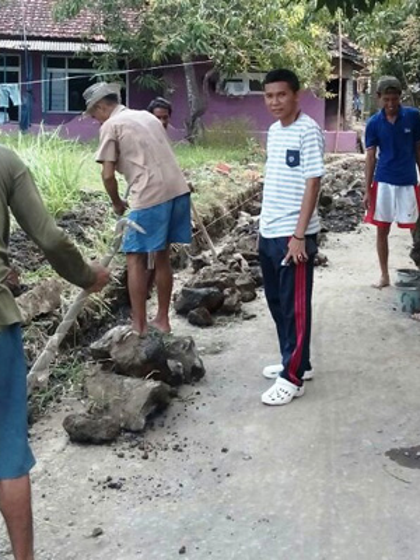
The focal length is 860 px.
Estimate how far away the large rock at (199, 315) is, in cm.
662.5
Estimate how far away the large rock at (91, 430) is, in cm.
444.5
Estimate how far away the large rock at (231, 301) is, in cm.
694.5
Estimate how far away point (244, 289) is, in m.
7.428
